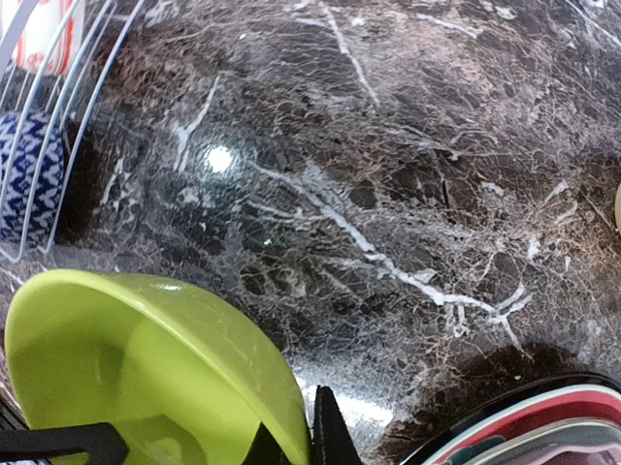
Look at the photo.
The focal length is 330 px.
Input: The surface at (366,384) farther than the lime-green bowl at (146,378) by?
Output: 8.4 centimeters.
Input: The surface at (380,237) — depth?
Output: 19.0 centimeters.
Input: How far does the surface at (52,244) lie from the point of view of this shot?
Output: 23.3 centimeters.
Input: How far is the surface at (243,234) from where the picture was taken?
Output: 20.3 centimeters.
